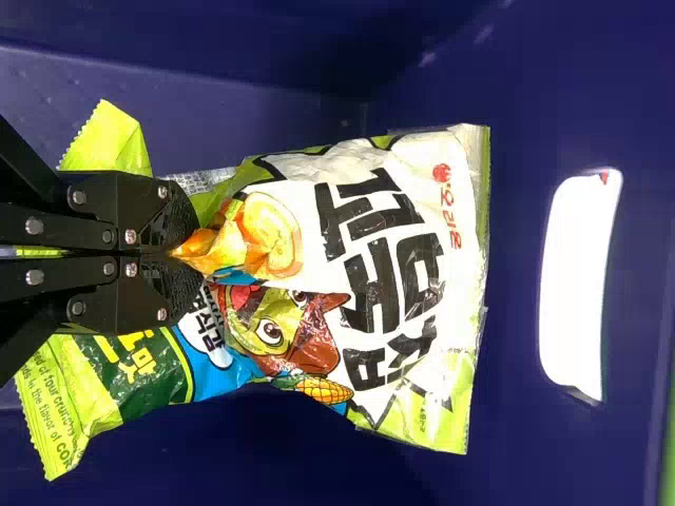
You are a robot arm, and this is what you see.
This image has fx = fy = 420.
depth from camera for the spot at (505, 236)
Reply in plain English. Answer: Its depth is about 23.1 cm.
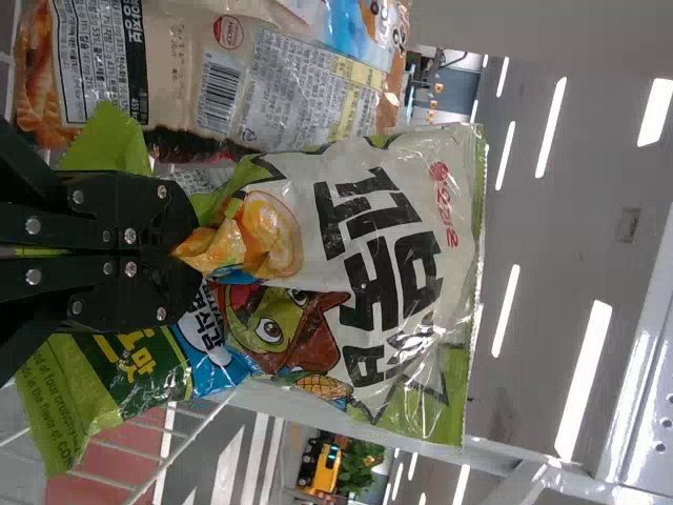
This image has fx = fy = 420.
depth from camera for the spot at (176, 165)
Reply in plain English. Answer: Its depth is about 22.8 cm.
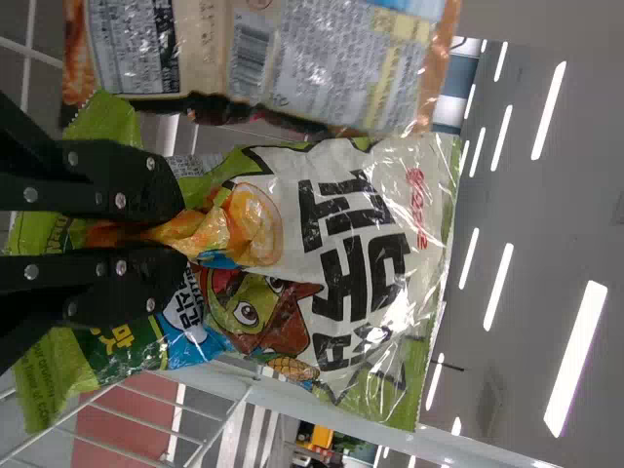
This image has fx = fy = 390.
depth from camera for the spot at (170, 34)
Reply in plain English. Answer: Its depth is about 16.8 cm.
